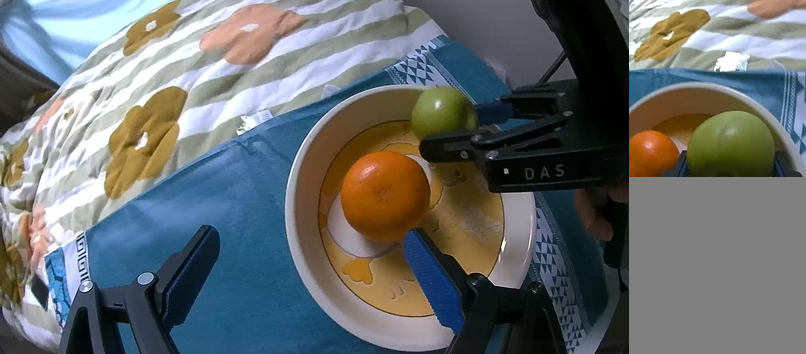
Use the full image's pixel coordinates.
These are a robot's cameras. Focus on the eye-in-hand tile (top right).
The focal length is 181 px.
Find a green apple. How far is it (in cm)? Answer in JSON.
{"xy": [730, 153], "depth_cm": 8.5}
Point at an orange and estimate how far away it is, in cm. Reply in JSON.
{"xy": [650, 158], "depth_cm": 11.8}
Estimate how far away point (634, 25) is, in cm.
68.7
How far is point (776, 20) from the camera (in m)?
0.47
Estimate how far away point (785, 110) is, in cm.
16.2
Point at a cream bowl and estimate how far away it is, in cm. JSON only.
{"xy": [682, 94], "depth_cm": 15.9}
